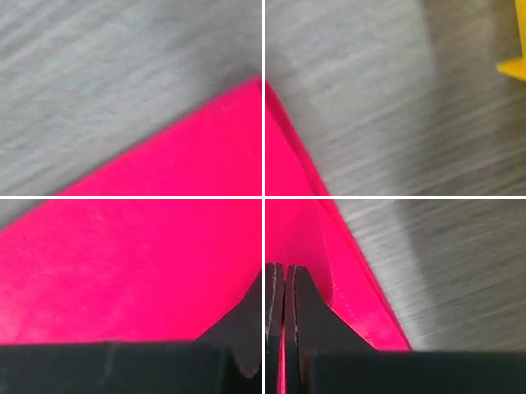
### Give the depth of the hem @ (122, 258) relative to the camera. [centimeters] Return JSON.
{"estimate_cm": 20.2}

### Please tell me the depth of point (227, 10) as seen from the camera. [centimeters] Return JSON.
{"estimate_cm": 16.5}

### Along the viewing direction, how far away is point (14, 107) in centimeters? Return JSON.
{"estimate_cm": 18.6}

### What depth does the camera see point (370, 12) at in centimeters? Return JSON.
{"estimate_cm": 15.9}

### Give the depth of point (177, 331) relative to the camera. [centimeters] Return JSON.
{"estimate_cm": 21.1}

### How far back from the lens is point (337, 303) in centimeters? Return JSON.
{"estimate_cm": 19.6}

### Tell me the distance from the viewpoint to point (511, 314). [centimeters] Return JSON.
{"estimate_cm": 19.1}

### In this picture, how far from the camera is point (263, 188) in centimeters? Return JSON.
{"estimate_cm": 18.4}

